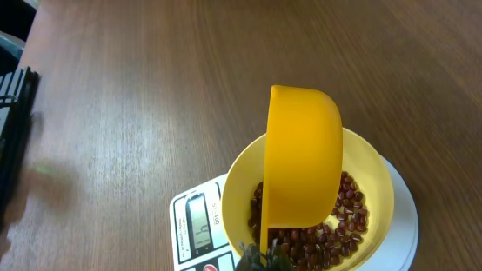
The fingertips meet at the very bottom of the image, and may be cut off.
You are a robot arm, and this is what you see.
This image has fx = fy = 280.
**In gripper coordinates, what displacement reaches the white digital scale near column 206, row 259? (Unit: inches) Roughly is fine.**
Left: 2 inches, then down: 5 inches, then forward: 5 inches.

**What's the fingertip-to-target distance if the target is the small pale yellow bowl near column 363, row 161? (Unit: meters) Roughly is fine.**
0.14 meters.

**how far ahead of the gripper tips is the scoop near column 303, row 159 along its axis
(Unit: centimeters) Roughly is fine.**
2 centimeters.

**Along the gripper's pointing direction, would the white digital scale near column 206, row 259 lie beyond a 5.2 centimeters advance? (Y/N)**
Y.

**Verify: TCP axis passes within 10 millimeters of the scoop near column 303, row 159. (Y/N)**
N.

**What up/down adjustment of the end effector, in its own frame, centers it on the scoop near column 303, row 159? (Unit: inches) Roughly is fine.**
Up: 1 inch.

